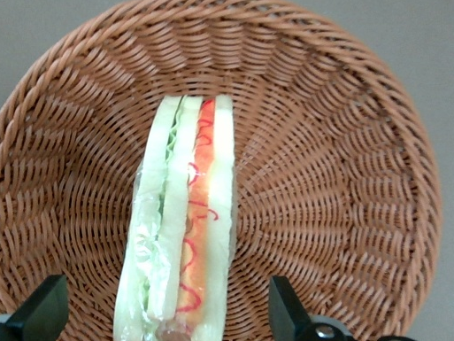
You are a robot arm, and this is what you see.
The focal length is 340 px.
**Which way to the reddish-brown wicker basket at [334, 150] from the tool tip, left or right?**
right

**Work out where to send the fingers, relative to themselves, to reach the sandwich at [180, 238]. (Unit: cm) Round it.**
0 centimeters right, 2 centimeters up, 0 centimeters forward

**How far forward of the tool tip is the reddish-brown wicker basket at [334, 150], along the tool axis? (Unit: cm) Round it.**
approximately 10 centimeters

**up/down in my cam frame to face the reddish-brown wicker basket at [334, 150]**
up

